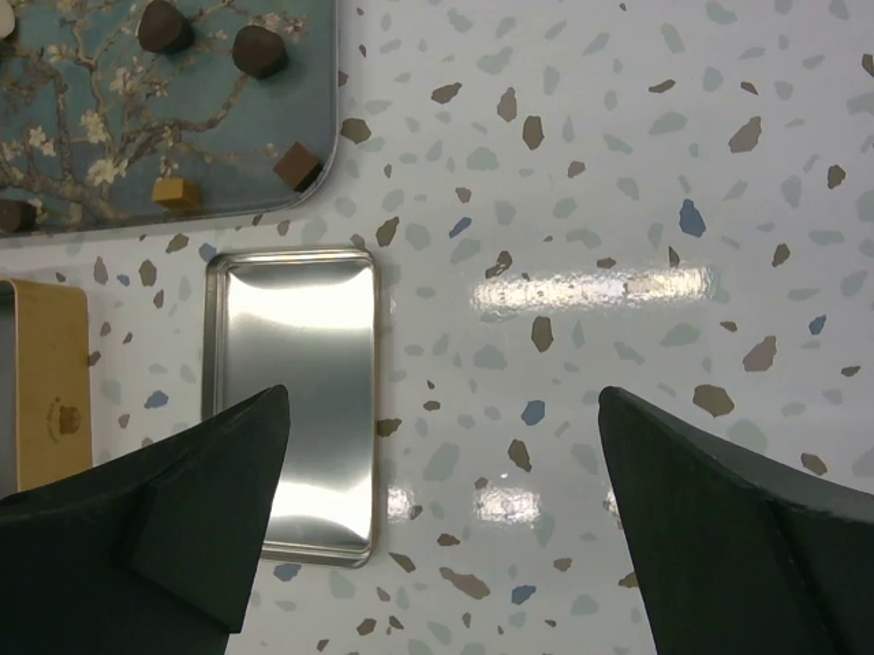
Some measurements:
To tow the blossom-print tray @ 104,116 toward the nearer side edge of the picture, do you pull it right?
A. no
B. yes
A
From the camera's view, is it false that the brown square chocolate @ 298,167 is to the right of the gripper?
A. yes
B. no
A
